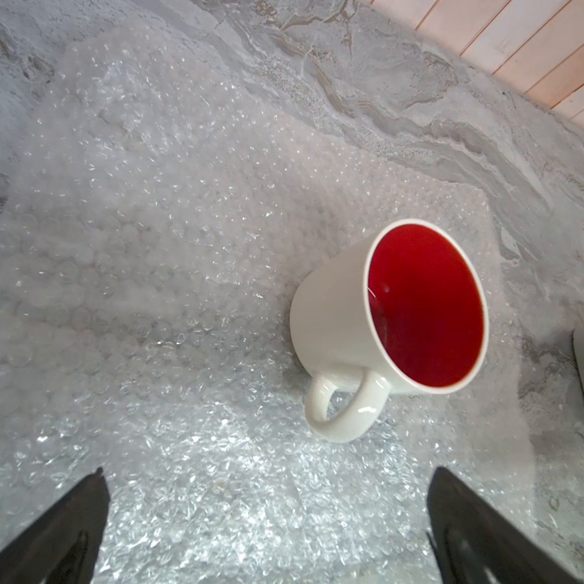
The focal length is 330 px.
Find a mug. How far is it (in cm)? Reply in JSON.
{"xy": [389, 311], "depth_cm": 23.8}
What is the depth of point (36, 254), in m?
0.173
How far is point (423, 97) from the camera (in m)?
0.342
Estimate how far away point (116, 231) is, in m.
0.192
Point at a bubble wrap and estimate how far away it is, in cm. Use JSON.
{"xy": [185, 199], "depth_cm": 21.2}
